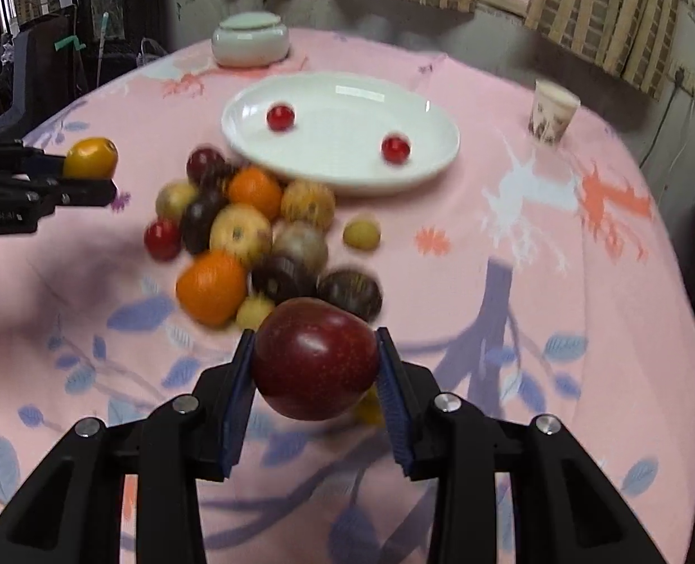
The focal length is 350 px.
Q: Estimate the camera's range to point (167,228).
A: ~8.9 inches
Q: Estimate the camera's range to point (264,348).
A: ~3.8 inches
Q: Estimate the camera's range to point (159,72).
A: ~17.7 inches
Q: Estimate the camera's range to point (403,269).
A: ~10.3 inches
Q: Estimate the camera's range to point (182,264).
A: ~9.5 inches
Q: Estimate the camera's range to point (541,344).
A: ~9.1 inches
